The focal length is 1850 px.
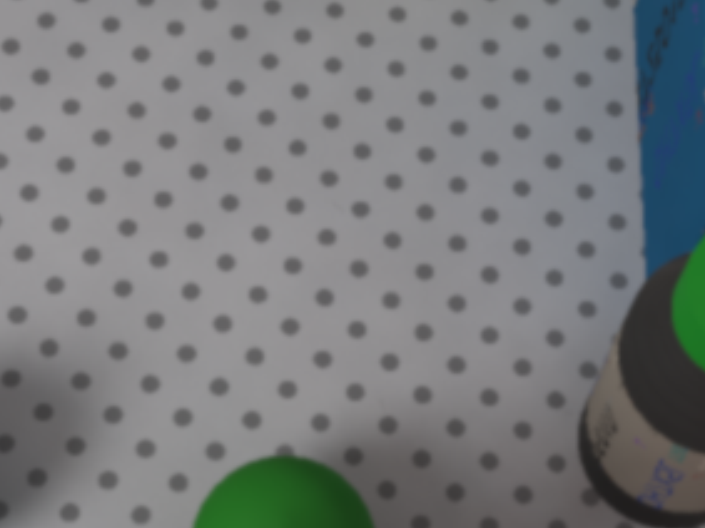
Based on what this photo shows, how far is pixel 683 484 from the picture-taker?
0.391m

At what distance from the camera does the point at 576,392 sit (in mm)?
435

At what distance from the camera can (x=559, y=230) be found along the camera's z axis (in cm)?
45.3

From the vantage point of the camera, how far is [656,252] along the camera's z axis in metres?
0.435
